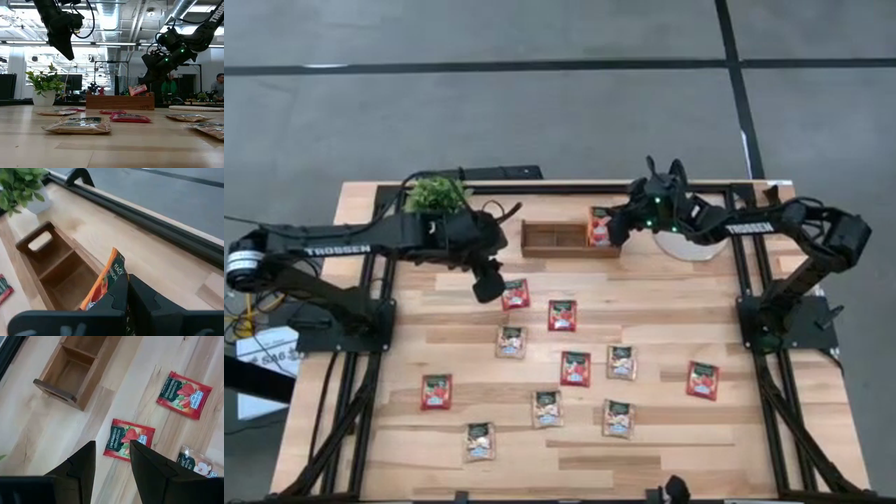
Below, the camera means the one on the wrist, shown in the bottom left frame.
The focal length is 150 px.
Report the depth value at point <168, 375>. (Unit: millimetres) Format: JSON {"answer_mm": 284}
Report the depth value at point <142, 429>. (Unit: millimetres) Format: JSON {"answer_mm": 264}
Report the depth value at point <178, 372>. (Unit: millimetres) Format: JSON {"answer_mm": 284}
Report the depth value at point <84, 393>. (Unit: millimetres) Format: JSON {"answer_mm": 238}
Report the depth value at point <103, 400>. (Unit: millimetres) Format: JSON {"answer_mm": 277}
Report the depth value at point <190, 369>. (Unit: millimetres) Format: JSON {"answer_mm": 285}
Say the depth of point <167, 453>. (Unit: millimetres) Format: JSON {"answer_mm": 259}
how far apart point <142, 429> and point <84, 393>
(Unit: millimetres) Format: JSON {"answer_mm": 115}
